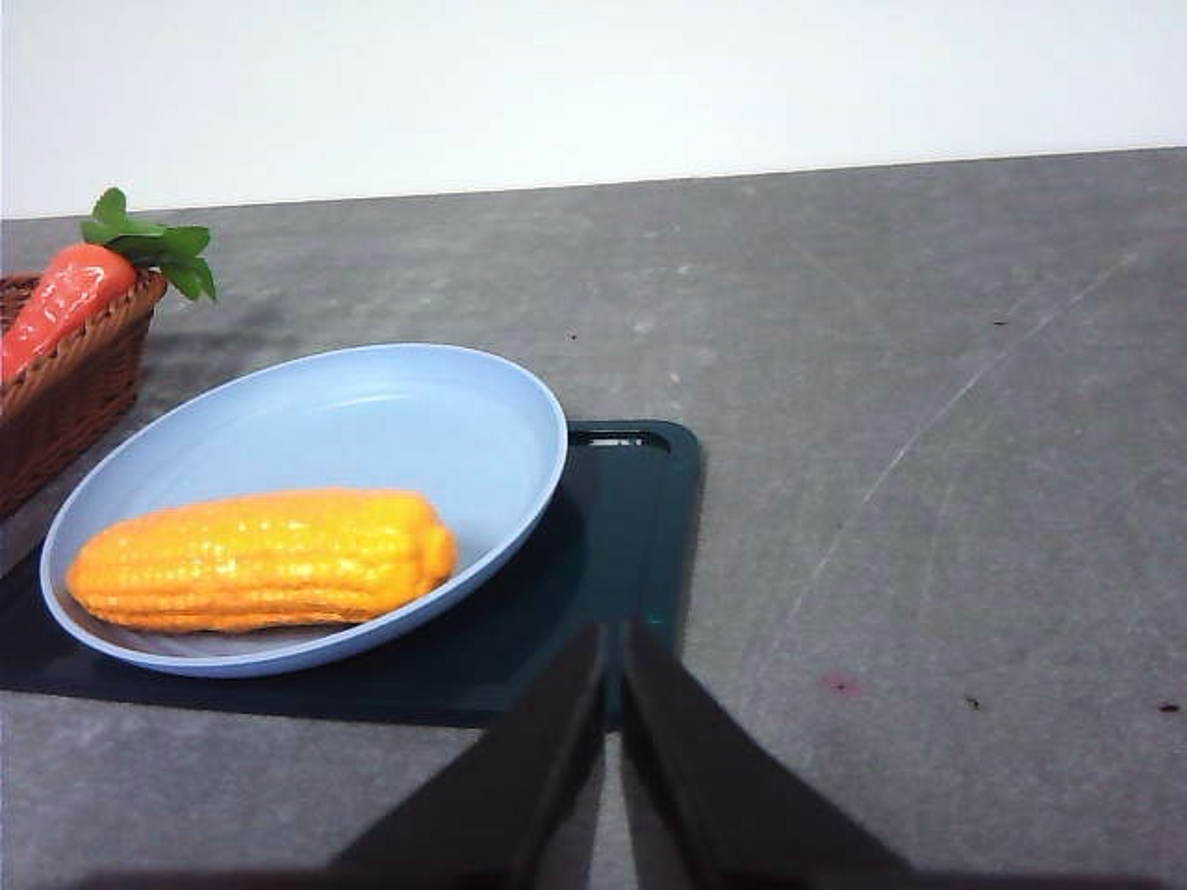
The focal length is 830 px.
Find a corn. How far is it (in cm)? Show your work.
Position in the image: (310, 555)
Edges: (66, 577), (455, 545)
Size in pixels = sqrt((455 - 66)^2 + (577 - 545)^2) = 390 px
Physical size: about 13.2 cm
Distance = focal length * physical size / size in pixels = 830 * 13.2 / 390 = 28.1 cm
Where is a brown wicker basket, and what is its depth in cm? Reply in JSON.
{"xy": [76, 390], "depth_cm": 40.5}
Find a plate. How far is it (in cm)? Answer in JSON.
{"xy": [455, 425], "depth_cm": 38.9}
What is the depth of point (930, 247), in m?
0.53
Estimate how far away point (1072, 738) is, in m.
0.23
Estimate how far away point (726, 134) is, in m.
0.69
